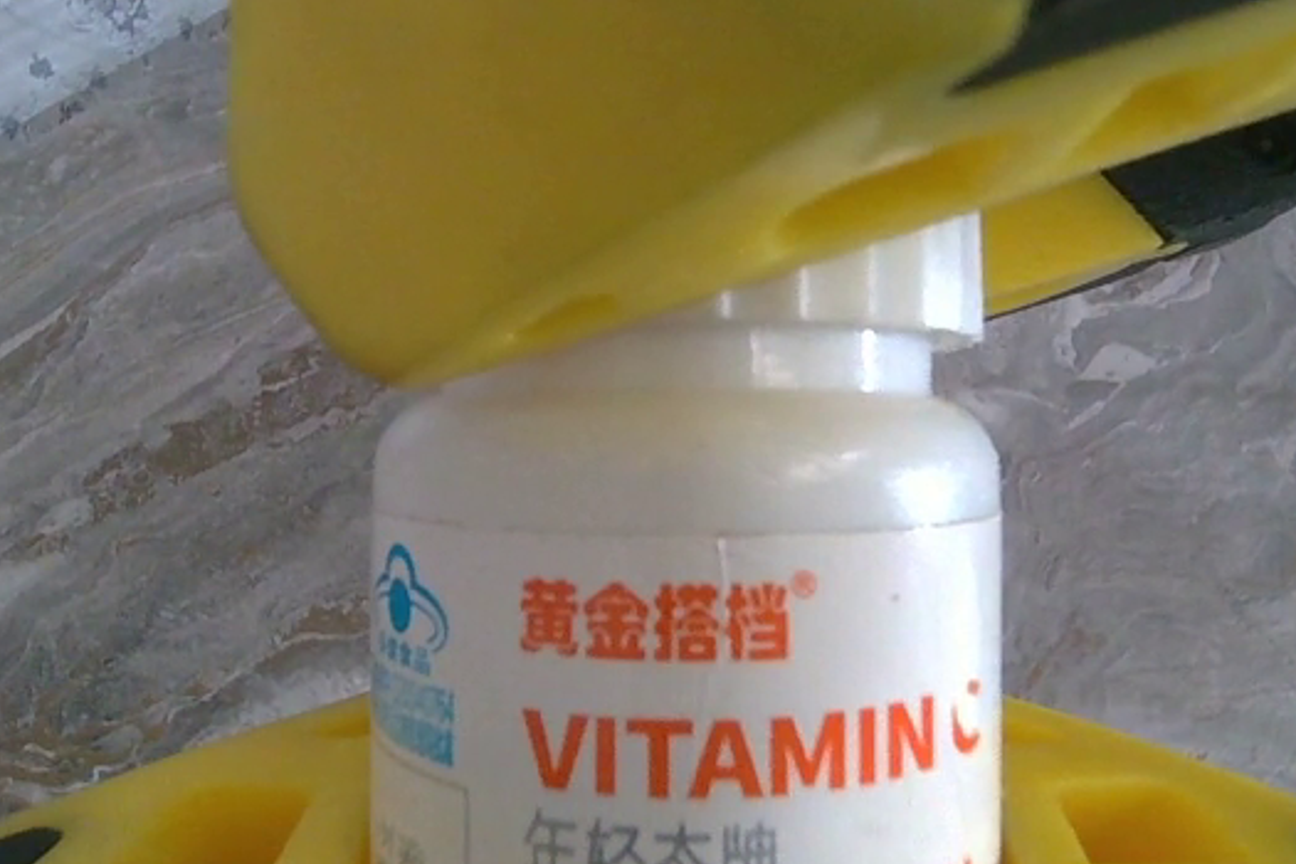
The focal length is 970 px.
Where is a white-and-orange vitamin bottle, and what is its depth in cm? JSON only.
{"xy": [682, 645], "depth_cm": 5.3}
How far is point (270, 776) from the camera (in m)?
0.072
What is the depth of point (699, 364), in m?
0.057
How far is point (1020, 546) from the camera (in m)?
0.341
